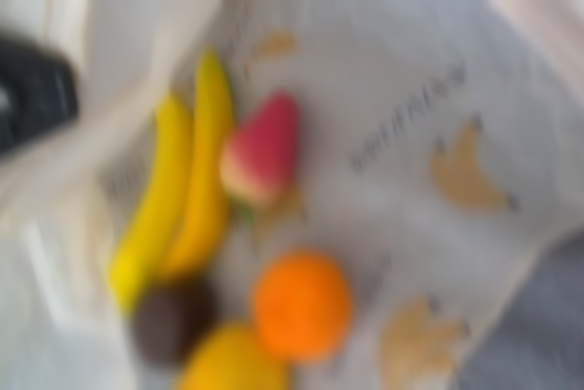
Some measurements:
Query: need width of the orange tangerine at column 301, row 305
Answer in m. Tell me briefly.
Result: Around 0.058 m across.
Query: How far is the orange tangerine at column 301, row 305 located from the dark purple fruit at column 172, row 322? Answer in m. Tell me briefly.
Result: Roughly 0.094 m in a straight line.
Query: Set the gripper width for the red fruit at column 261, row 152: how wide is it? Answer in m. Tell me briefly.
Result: Something like 0.047 m.
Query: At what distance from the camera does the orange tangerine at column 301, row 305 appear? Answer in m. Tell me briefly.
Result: The camera is 0.211 m from the orange tangerine at column 301, row 305.
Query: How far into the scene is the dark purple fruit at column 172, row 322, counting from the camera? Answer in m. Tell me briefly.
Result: It's roughly 0.248 m from the lens.
